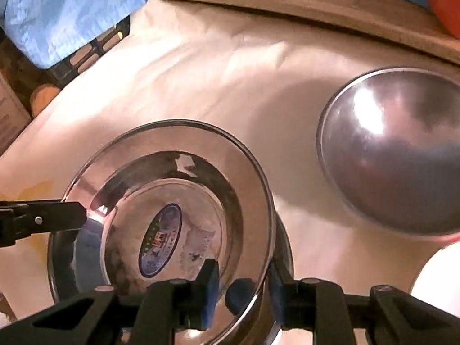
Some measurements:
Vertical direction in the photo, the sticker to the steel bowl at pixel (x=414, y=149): up.
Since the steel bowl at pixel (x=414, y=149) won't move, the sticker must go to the right in the image to meet it.
